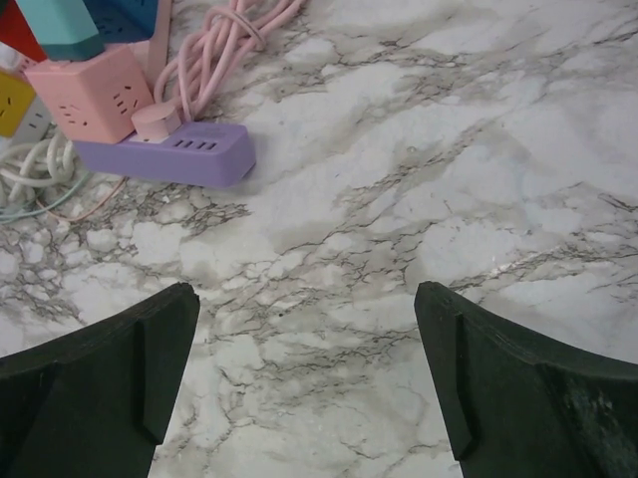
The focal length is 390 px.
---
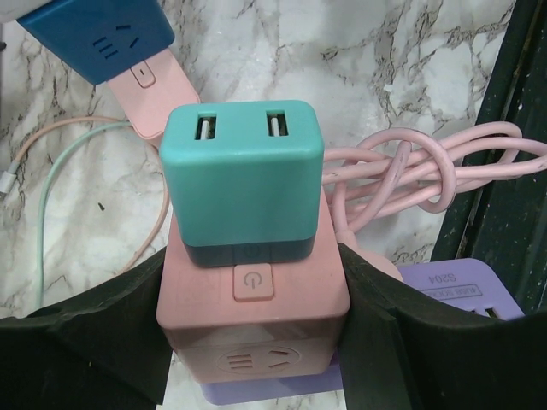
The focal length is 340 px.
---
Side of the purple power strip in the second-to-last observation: left.
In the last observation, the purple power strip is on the right.
